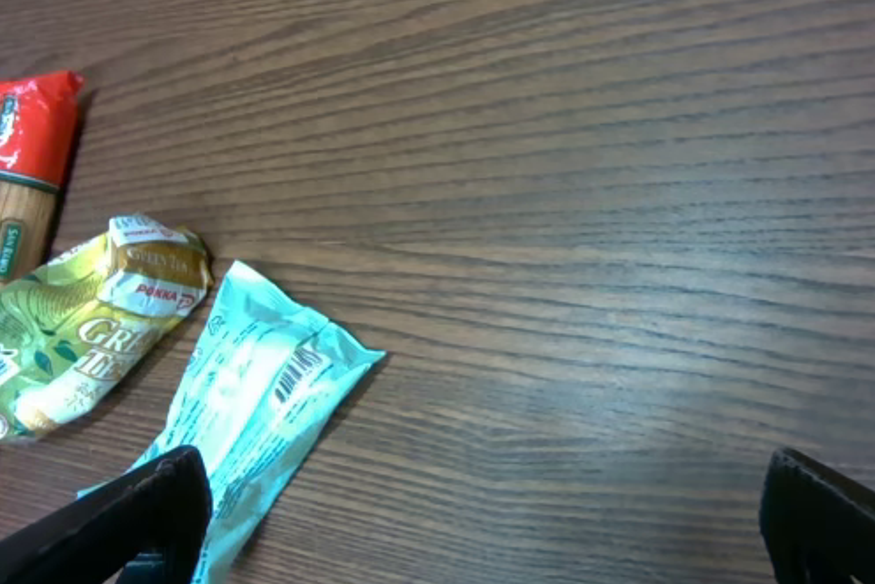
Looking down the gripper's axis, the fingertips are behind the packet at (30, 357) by 142 millimeters.
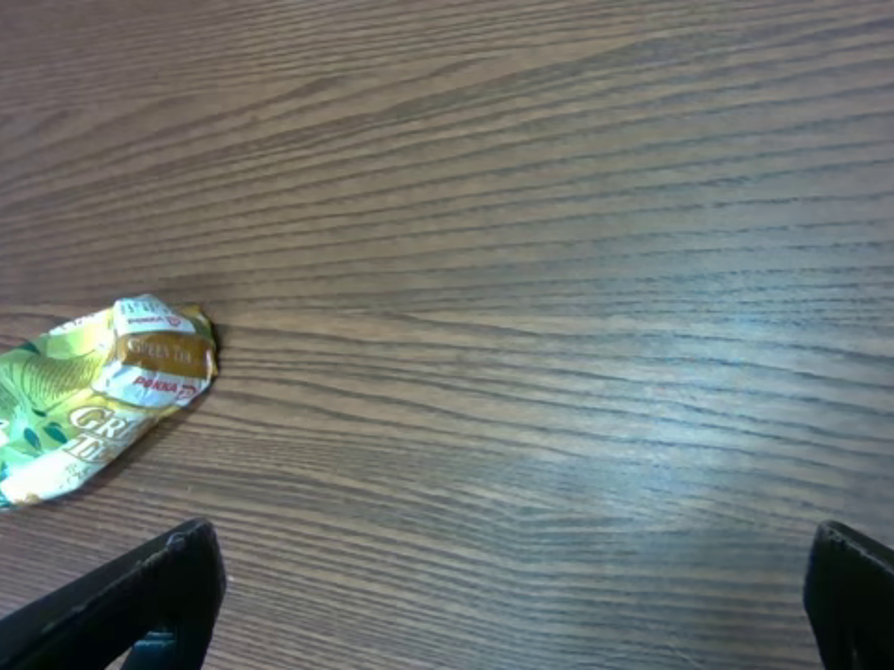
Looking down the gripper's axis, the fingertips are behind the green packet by 140 millimeters.
